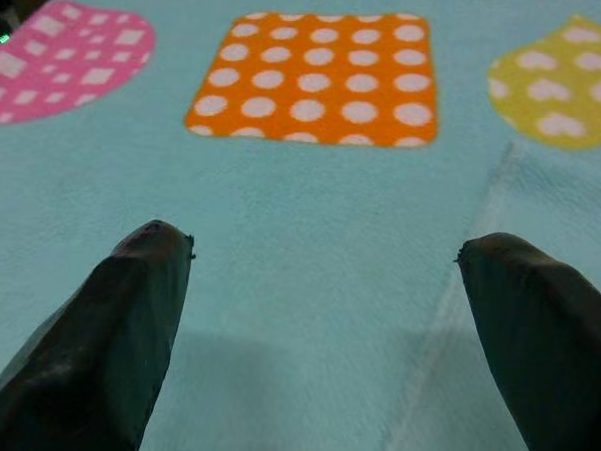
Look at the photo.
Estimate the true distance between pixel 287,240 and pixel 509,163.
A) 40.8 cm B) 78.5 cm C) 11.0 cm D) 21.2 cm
C

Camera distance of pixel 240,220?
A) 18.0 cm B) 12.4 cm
A

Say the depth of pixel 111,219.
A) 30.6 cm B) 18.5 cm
B

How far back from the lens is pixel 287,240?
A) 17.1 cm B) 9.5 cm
A

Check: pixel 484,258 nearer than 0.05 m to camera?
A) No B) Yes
A

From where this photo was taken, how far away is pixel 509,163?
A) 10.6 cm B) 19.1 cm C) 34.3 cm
B

